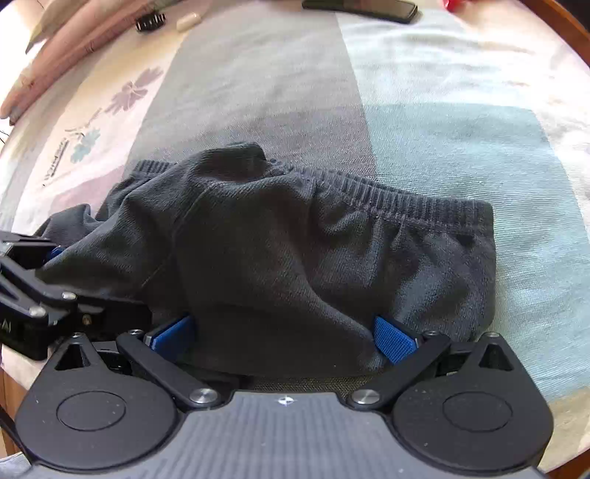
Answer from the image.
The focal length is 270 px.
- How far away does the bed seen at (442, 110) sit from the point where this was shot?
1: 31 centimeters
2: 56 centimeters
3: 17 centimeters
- 3
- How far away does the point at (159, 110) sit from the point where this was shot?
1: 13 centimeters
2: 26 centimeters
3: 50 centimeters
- 2
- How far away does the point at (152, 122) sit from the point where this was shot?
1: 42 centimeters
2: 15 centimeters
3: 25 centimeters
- 3
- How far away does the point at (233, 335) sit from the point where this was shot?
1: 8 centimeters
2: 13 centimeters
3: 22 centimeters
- 2
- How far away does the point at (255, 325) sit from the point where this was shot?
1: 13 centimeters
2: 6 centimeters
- 1
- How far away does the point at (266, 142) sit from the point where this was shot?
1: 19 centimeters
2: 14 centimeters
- 1
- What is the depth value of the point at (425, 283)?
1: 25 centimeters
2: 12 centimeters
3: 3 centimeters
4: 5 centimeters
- 2
